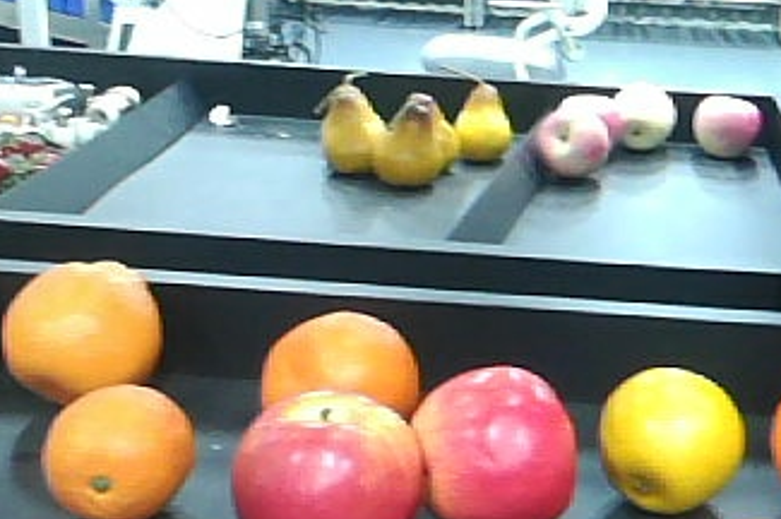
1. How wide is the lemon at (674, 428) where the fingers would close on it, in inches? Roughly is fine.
3 in.
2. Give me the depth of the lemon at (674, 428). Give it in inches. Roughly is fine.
26 in.
